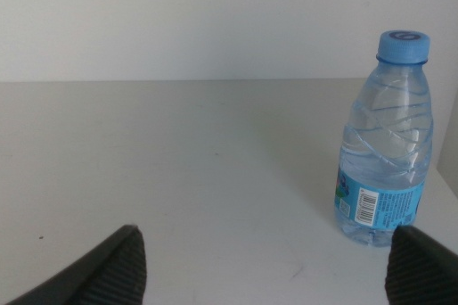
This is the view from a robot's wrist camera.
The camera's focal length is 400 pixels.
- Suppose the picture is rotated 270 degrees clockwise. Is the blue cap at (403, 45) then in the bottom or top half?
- Top
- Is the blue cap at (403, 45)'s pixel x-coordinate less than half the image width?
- No
